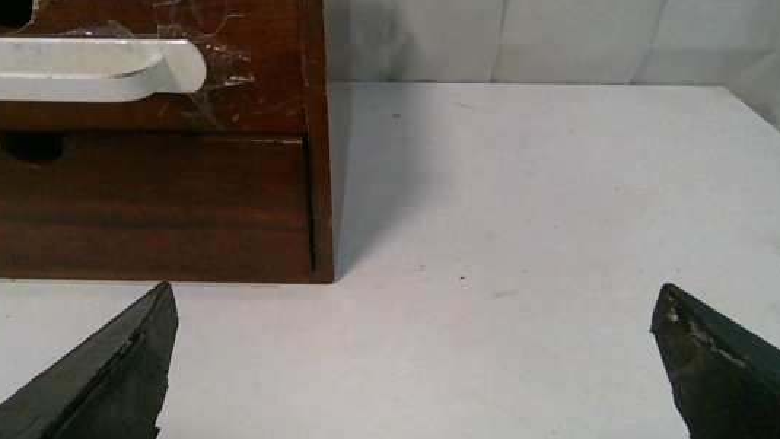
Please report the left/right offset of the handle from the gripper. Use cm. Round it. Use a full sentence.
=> The horizontal offset in the image from the tool tip to the handle is 18 centimetres to the left.
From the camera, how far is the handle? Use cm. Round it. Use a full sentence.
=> The estimated depth of the handle from the camera is 30 centimetres.
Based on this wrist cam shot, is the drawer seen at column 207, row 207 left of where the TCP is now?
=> Yes
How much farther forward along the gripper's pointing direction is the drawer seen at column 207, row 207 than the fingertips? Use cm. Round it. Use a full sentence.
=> Measured along the approach axis, the fingertips are short of the drawer seen at column 207, row 207 by 22 centimetres.
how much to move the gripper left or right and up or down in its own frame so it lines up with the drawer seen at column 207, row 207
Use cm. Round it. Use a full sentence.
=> The alignment correction needed for the drawer seen at column 207, row 207 in the gripper's frame is 10 centimetres to the left and 13 centimetres down.
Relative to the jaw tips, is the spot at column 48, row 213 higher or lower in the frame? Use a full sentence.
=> The spot at column 48, row 213 is higher in the frame.
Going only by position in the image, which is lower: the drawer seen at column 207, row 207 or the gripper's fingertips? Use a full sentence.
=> The gripper's fingertips are lower in the image.
